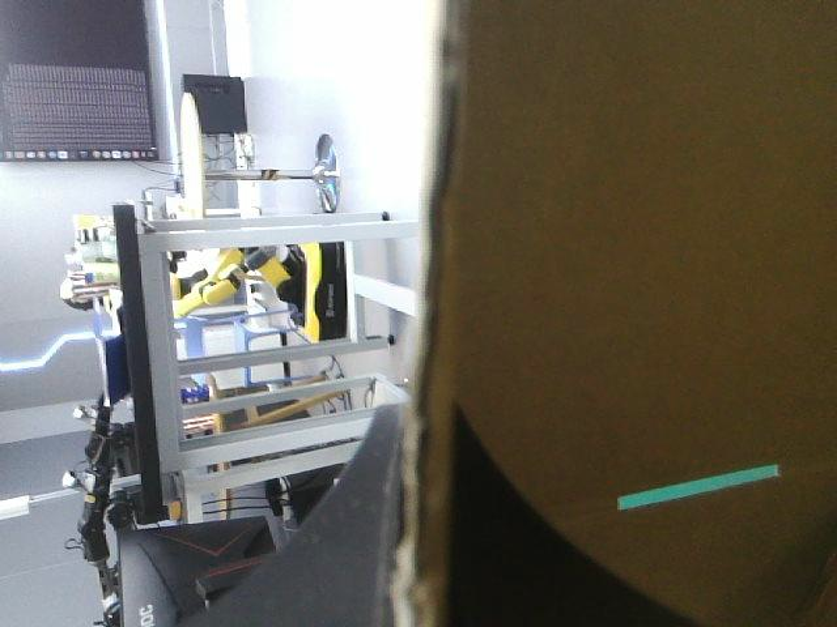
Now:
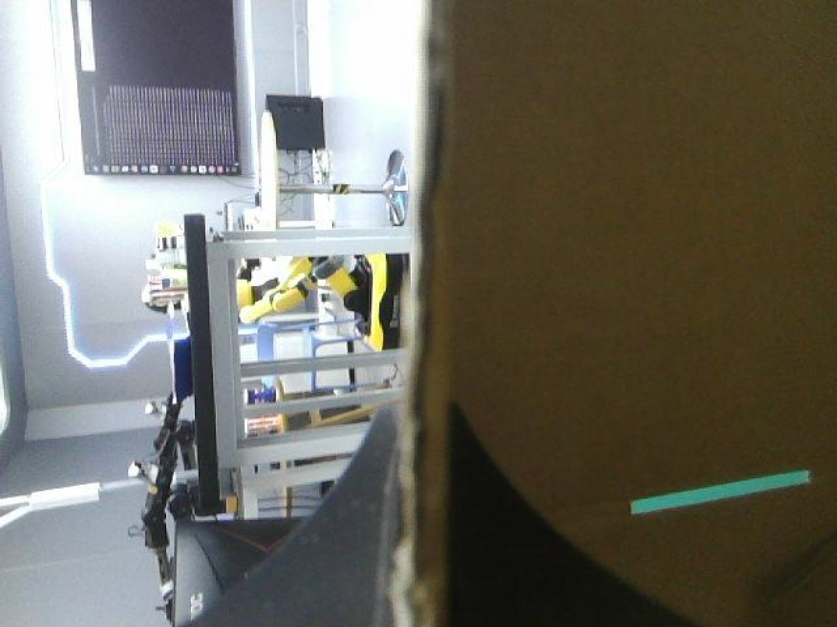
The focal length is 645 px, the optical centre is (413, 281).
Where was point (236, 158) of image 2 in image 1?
[152, 142]
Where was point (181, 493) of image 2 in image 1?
[120, 501]
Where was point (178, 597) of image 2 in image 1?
[126, 610]
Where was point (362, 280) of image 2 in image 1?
[296, 269]
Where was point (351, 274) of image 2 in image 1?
[283, 264]
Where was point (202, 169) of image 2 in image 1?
[115, 154]
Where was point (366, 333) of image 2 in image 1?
[301, 324]
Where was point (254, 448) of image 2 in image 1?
[196, 450]
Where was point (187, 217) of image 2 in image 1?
[116, 207]
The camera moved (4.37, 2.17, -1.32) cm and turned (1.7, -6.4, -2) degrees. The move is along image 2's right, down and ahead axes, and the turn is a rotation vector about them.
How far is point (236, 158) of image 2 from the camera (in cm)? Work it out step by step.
Same point in image 1: (152, 142)
Lens distortion: small
With the camera's turn undone = (152, 142) rotated by (-1.7, 6.4, 2) degrees = (238, 159)
Shift in x = 238 - 236 = 2 px, too small to triangulate
Estimated depth ≈ 566.6 cm
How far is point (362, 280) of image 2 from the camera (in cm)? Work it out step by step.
Same point in image 1: (296, 269)
Lens distortion: small
With the camera's turn undone = (296, 269) rotated by (-1.7, 6.4, 2) degrees = (369, 285)
Shift in x = 369 - 362 = 7 px, too small to triangulate
Estimated depth ≈ 360.0 cm
